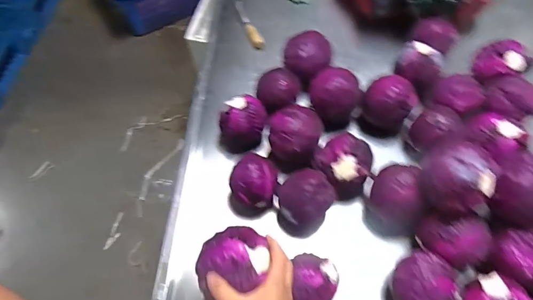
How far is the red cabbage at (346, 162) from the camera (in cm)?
65.8
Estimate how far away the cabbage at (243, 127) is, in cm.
72.8
